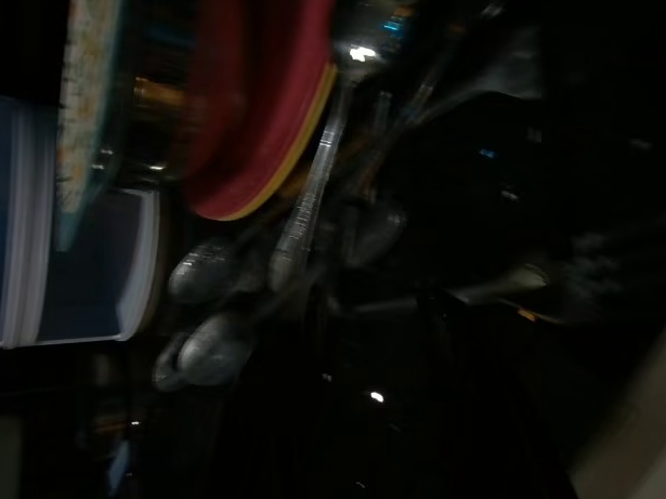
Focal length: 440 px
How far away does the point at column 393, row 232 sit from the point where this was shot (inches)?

6.5 inches

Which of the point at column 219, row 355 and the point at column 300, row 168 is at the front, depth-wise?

the point at column 300, row 168

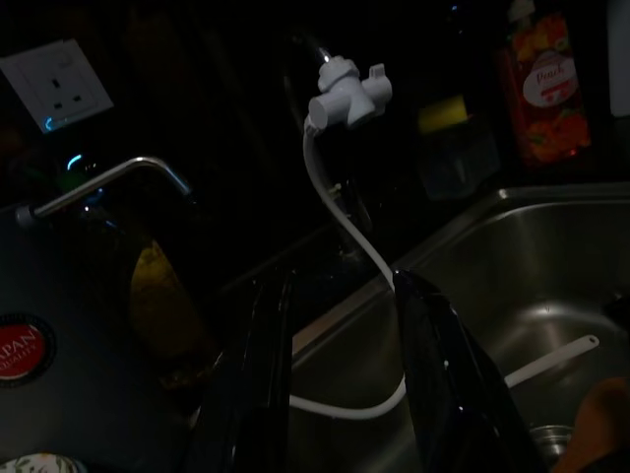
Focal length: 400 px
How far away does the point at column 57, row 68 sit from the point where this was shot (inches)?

16.9 inches

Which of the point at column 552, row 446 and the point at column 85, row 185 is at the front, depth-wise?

the point at column 85, row 185

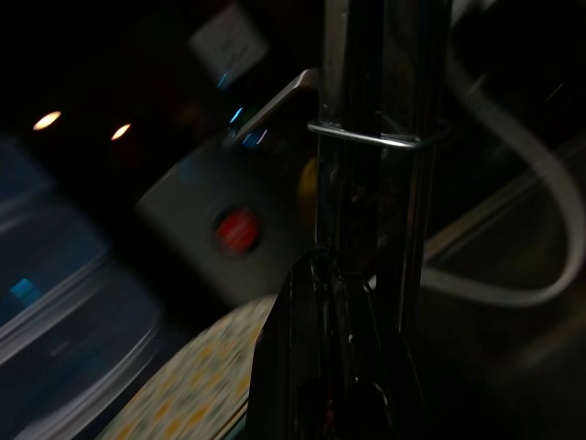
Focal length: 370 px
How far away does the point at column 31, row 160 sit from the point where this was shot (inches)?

17.2 inches

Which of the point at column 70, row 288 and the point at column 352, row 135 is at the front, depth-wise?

the point at column 352, row 135

